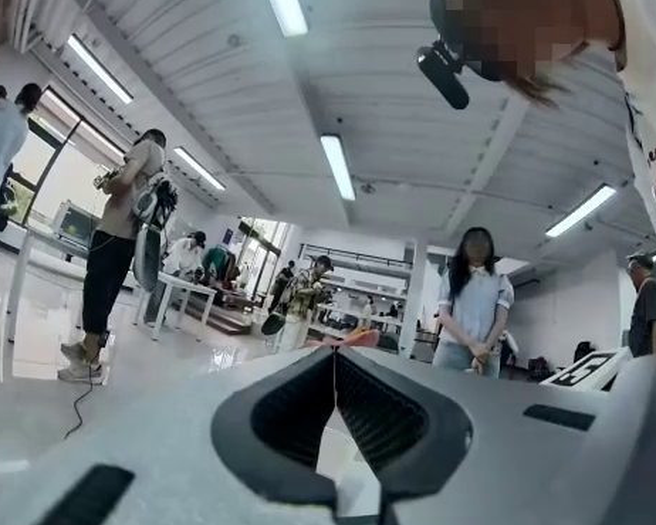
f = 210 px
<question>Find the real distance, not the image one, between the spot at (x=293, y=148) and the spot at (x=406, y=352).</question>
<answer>Around 146.3 in.</answer>
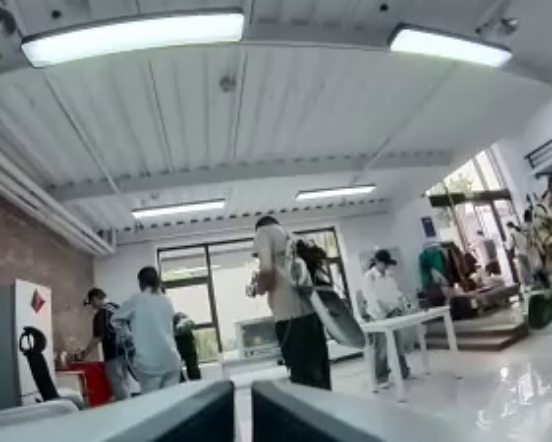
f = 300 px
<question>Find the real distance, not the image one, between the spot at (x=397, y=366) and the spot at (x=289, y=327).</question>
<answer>Around 58.3 in.</answer>
